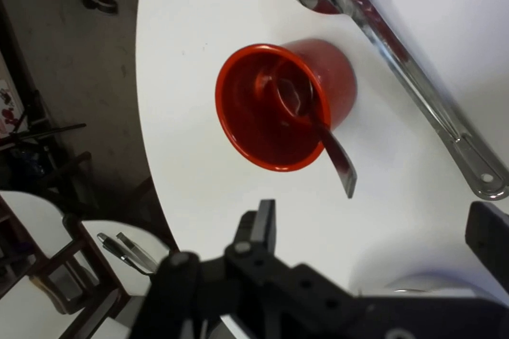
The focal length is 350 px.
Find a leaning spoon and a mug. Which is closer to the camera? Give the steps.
Leaning spoon: at (340, 160), depth: about 20.1 cm
Mug: at (339, 81), depth: about 26.0 cm
Depths: 20.1 < 26.0
Closer: leaning spoon
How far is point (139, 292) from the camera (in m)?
1.246
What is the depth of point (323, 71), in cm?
24.1
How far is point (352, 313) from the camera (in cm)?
8.1
